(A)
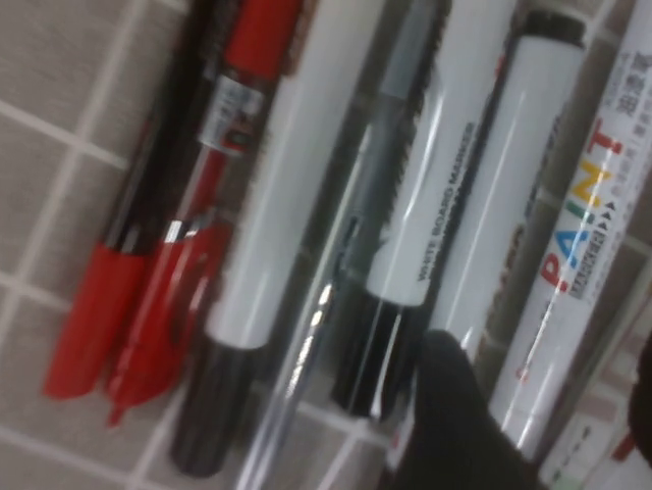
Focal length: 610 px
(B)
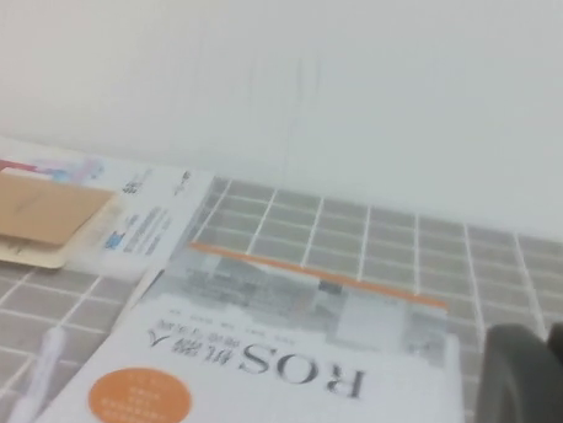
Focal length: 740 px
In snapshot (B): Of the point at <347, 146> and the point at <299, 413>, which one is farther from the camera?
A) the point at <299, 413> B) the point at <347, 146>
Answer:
B
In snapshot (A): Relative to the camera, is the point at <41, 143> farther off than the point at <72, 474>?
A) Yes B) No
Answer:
B
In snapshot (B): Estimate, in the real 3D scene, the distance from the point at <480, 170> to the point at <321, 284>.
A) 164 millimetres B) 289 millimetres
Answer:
B
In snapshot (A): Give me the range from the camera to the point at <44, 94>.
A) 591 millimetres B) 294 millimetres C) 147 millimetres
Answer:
C
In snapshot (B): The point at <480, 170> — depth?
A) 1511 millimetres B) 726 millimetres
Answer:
B
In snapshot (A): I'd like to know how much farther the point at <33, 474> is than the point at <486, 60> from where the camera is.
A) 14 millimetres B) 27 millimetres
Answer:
B
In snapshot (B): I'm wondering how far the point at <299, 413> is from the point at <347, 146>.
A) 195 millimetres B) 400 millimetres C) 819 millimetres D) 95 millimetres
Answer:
B
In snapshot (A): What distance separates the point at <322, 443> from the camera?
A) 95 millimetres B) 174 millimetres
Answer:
B
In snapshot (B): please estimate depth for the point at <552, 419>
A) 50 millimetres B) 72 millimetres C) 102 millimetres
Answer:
B
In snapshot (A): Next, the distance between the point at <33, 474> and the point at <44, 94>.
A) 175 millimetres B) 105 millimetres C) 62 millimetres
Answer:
B
